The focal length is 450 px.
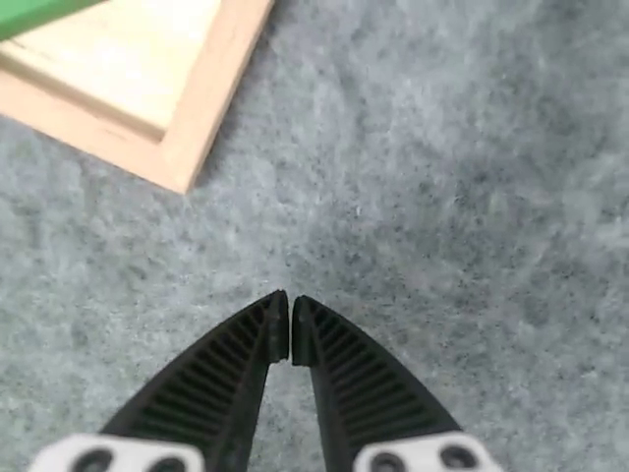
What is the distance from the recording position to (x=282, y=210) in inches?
5.27

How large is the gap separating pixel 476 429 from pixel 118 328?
12.2 cm

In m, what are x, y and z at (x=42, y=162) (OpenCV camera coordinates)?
(-0.075, -0.019, 0.126)

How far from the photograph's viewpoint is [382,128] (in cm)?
13.1

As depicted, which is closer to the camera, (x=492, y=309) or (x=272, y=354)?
(x=272, y=354)

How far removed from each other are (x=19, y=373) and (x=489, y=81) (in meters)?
0.167

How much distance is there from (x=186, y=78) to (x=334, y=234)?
0.061 m

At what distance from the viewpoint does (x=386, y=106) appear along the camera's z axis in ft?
0.428

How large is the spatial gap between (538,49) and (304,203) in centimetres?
8.1

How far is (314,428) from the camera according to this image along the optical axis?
14.9 centimetres

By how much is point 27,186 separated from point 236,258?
0.062 m

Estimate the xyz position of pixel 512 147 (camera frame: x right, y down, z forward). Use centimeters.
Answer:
(6.1, -2.5, 13.5)

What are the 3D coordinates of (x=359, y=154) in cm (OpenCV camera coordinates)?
(1.5, -2.3, 13.2)

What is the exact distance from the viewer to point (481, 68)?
0.428 ft

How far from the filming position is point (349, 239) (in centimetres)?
13.7

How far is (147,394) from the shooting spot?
87 millimetres

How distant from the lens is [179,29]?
0.117 metres

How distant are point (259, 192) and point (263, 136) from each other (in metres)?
0.016

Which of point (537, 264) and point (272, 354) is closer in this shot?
point (272, 354)

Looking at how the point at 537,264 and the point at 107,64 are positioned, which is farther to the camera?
the point at 537,264

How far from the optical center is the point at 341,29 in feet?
0.409
